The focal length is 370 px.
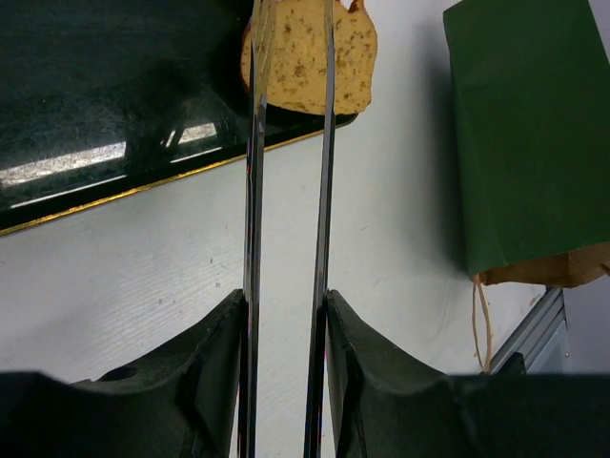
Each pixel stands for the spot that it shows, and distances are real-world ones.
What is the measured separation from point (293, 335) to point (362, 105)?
20.1 centimetres

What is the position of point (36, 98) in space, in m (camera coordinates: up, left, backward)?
(0.072, 0.148, -0.199)

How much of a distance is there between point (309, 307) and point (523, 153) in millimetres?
225

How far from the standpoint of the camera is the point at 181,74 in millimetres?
246

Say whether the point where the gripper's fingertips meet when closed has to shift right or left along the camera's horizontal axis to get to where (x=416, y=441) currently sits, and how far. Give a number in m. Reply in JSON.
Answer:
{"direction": "right", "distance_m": 0.021}

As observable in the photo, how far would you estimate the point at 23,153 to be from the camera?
19.6 centimetres

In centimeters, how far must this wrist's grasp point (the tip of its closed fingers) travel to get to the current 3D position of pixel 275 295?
15.9

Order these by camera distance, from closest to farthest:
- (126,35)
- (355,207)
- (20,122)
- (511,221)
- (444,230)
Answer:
(20,122)
(126,35)
(511,221)
(355,207)
(444,230)

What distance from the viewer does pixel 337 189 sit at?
1.125ft

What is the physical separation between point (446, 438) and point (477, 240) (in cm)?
35.4

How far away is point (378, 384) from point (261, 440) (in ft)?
0.914

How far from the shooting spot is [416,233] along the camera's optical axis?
419 millimetres

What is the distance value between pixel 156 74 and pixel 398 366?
0.236 metres

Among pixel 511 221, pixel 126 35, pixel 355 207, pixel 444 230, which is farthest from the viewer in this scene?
pixel 444 230

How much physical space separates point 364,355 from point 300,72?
235 mm

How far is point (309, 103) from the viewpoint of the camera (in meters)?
0.282

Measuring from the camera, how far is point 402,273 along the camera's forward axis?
40.4 centimetres

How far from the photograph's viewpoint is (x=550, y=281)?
1.323 feet

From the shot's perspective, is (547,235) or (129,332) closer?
(129,332)

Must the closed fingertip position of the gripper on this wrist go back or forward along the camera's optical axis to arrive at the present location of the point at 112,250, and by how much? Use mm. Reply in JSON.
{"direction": "forward", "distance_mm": 81}

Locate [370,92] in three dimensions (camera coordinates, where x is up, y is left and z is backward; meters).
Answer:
(0.115, -0.049, -0.304)

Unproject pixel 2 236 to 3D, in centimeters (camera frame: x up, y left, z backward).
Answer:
(-0.2, 16.4, -19.5)

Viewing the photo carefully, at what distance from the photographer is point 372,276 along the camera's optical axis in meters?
0.375

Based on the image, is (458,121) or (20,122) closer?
(20,122)

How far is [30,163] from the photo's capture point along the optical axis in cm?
19.9

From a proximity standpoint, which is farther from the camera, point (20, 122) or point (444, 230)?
point (444, 230)

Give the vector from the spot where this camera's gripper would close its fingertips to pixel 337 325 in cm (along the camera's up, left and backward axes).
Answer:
(-0.2, -1.6, 4.4)
